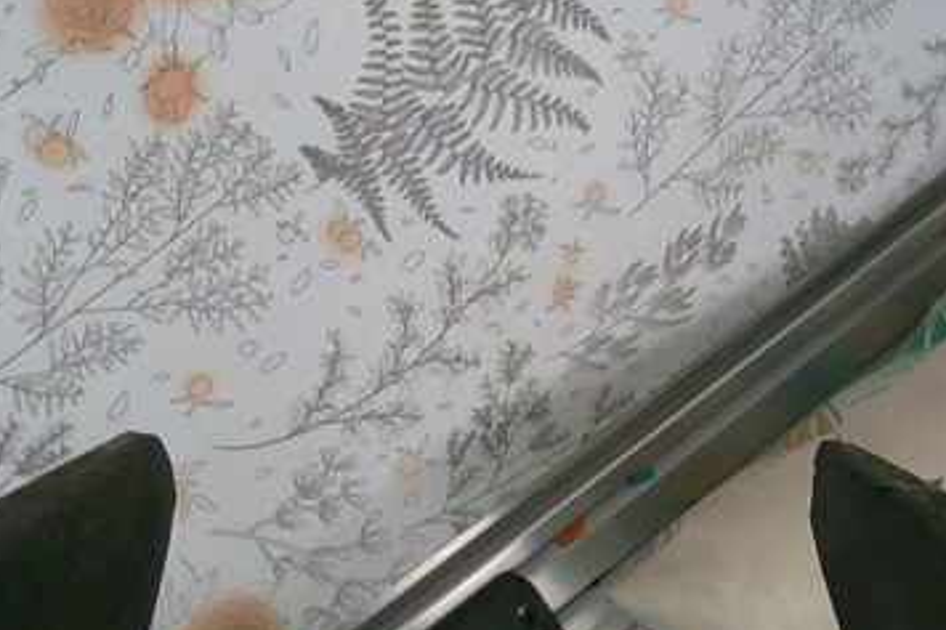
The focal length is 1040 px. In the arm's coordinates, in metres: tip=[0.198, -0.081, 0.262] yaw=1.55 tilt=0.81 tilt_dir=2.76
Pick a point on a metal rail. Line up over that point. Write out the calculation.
Metal rail: pixel (888, 251)
Where the gripper would land: (253, 297)
Error right in the image ≈ 0.297 m
Error up in the image ≈ 0.011 m
Image right, in the arm's axes = (cos(yaw), sin(yaw)) = (cos(1.55), sin(1.55)) = (0.021, 1.000)
Image up, in the arm's axes = (-sin(yaw), cos(yaw)) = (-1.000, 0.021)
Move = error right × image right + error up × image up = 0.297 × (0.021, 1.000) + 0.011 × (-1.000, 0.021) = (-0.005, 0.297) m
New position = tip + move = (0.198, -0.081) + (-0.005, 0.297) = (0.193, 0.216) m
Distance to move = √((-0.005)² + 0.297²) = 0.297 m
Lined up to begin with (within 0.02 m)? 0.297 ≥ 0.02, so no
